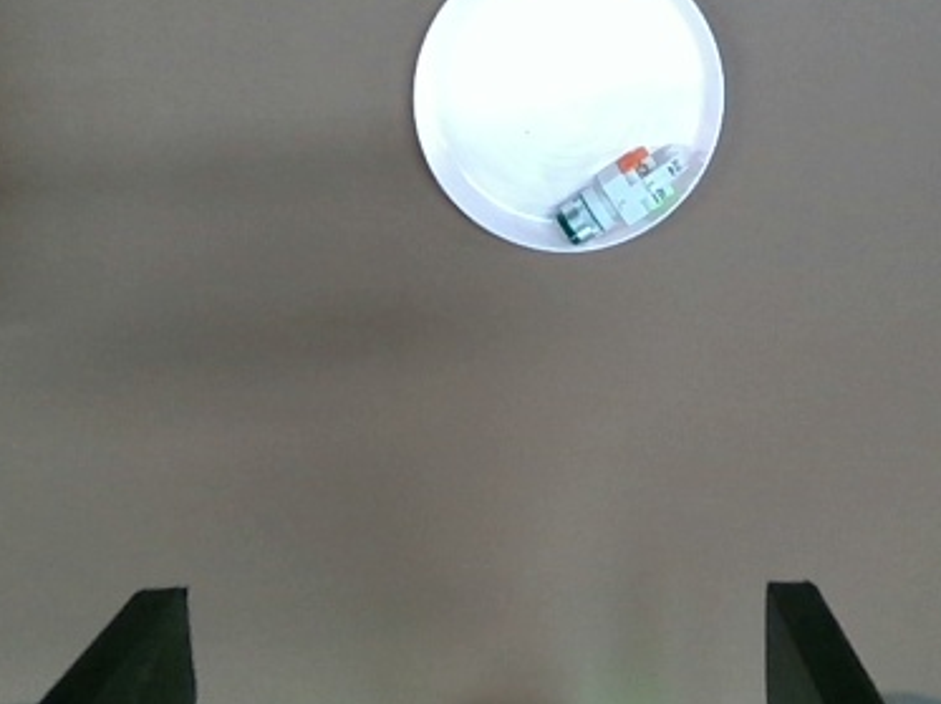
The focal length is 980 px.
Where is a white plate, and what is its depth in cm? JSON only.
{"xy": [568, 56], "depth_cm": 58.7}
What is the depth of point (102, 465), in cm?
64.9
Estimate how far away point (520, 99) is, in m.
0.593
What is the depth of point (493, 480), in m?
0.661
